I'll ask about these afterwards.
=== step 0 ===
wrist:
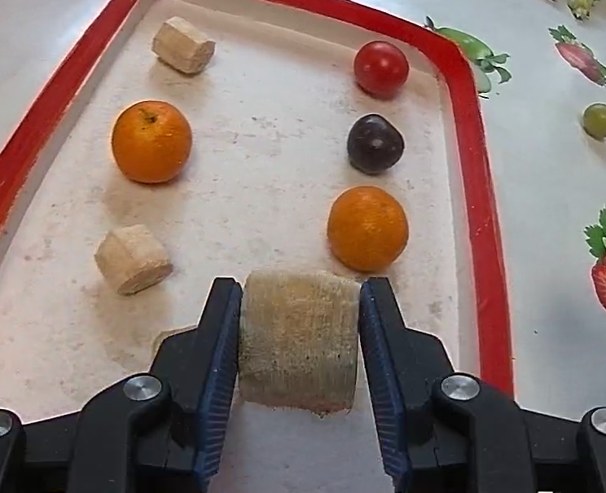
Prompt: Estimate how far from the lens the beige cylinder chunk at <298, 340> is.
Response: around 11.4 cm

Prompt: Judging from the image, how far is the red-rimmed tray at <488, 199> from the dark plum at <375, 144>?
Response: around 6.0 cm

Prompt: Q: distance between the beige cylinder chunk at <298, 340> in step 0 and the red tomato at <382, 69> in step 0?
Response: around 19.3 cm

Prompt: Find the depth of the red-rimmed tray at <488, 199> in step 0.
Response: around 22.5 cm

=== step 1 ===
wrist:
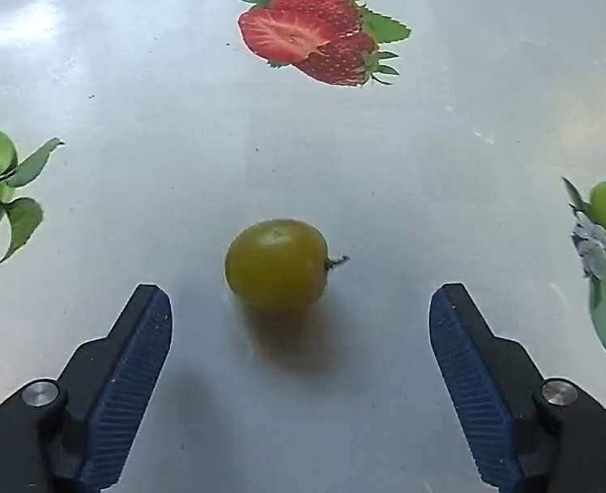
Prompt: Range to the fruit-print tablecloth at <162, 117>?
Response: around 16.6 cm

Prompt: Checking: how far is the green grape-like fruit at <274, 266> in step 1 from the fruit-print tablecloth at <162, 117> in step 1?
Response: around 7.6 cm

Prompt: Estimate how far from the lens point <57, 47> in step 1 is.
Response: around 17.2 cm

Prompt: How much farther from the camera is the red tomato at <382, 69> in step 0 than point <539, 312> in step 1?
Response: 10.2 cm

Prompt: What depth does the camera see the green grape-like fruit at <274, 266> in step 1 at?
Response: around 12.6 cm

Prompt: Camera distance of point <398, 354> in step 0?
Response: around 9.4 cm

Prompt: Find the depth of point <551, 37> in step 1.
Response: around 22.8 cm

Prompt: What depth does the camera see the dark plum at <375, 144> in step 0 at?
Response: around 23.1 cm

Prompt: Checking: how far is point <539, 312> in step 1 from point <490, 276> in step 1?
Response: around 2.2 cm

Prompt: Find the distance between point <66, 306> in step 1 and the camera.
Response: around 13.4 cm

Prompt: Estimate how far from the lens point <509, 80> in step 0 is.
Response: around 33.7 cm

